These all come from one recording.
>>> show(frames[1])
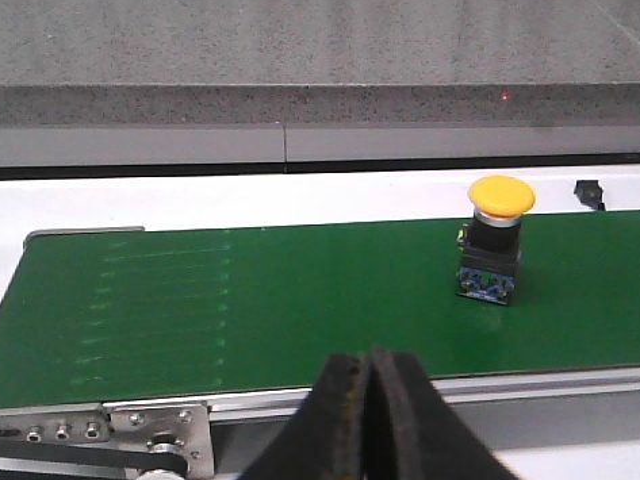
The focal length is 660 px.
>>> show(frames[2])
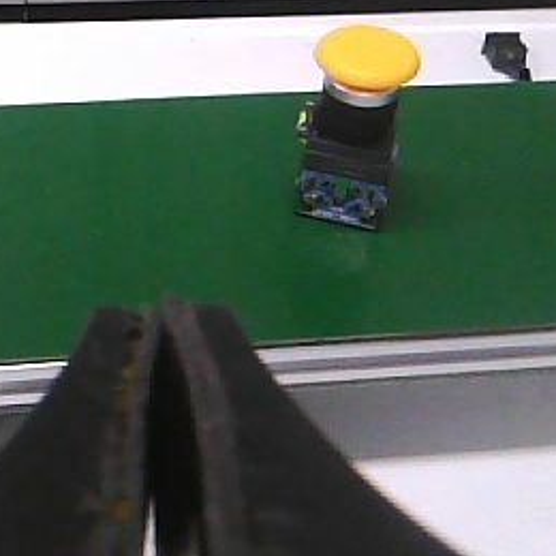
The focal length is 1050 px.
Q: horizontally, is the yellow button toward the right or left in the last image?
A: right
